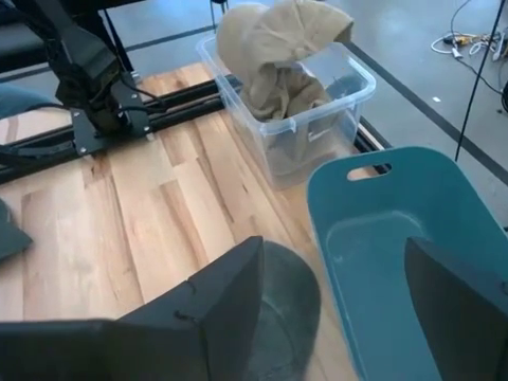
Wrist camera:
**Question:** How far back from the lens is the teal bin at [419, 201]? Roughly is fine. Spell it out.
**Answer:** four hundred seventy-seven millimetres

**Question:** How far must the arm move sideways so the gripper is aligned with the teal bin? Roughly is fine. Spell it out.
**Answer:** right: one hundred forty-six millimetres

